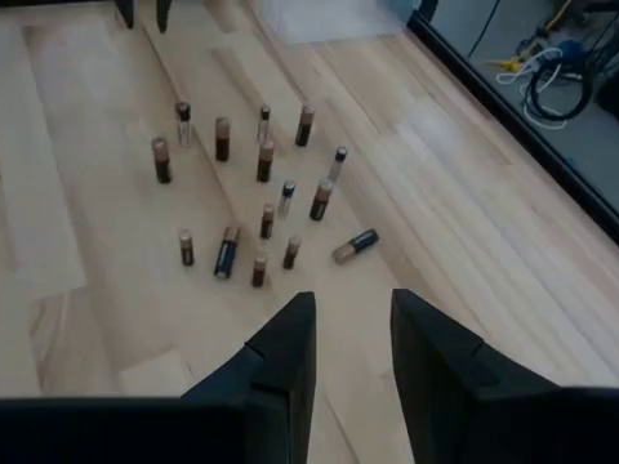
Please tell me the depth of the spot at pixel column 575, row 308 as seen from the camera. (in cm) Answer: 41.2 cm
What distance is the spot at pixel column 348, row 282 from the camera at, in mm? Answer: 381 mm
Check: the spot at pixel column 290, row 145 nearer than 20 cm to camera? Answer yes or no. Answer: no
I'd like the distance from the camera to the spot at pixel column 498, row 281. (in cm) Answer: 41.3 cm
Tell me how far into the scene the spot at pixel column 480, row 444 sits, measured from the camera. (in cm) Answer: 6.0 cm
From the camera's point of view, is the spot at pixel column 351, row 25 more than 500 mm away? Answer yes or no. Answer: yes
